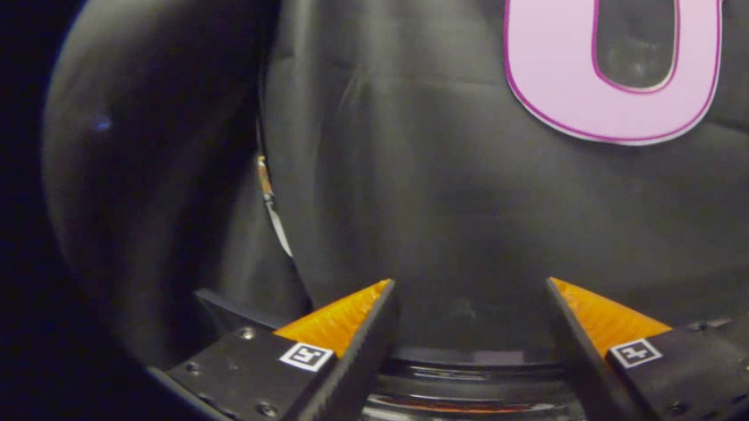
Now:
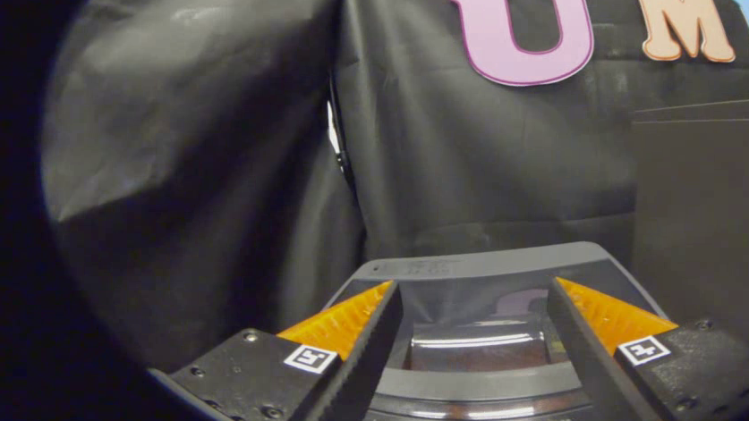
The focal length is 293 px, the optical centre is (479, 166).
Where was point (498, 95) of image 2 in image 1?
[543, 145]
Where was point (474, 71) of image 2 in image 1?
[511, 95]
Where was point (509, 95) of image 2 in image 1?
[561, 149]
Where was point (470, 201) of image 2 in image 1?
[458, 280]
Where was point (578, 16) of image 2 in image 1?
[706, 45]
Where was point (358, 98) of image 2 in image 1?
[288, 123]
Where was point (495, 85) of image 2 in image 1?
[541, 127]
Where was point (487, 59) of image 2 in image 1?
[537, 78]
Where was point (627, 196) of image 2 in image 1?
[659, 301]
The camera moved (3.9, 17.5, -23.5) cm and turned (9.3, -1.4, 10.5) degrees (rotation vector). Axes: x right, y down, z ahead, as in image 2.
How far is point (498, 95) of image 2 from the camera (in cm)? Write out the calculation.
Match in image 1: (543, 145)
Lens distortion: too large to triangulate
Estimated depth ≈ 55.9 cm
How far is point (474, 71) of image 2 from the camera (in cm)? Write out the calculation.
Match in image 1: (511, 95)
Lens distortion: too large to triangulate
Estimated depth ≈ 55.6 cm
